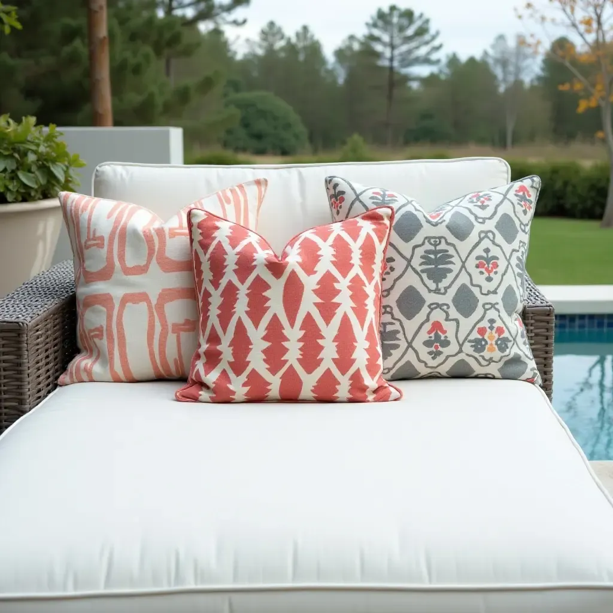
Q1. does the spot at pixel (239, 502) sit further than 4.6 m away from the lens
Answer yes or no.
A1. No.

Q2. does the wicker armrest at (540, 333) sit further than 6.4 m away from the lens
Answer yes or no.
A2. No.

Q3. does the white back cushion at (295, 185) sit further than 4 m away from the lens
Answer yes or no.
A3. No.

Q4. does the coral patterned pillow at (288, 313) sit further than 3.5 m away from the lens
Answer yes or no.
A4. No.

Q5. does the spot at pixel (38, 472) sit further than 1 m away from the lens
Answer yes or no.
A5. Yes.

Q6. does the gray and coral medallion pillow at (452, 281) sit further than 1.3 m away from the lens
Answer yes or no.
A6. Yes.

